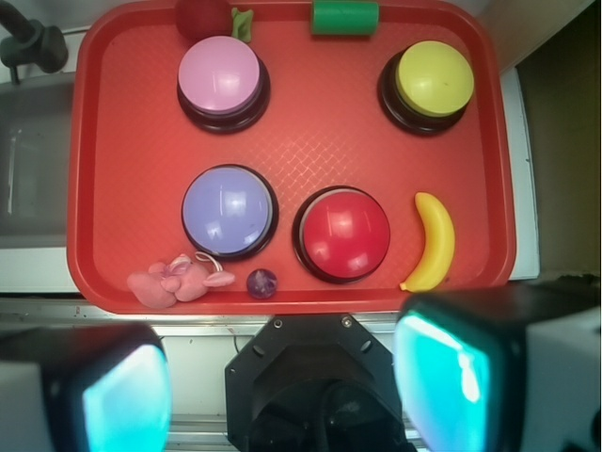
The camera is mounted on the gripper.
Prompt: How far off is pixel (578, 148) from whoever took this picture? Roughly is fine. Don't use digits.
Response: ten inches

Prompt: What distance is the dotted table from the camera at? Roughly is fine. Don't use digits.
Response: no dotted table visible

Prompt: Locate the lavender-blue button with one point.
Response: (229, 211)

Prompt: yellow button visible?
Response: yes

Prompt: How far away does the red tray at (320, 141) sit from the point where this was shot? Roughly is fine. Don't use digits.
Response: twelve inches

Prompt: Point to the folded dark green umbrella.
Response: folded dark green umbrella not found

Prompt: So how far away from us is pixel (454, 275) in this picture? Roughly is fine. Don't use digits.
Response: eleven inches

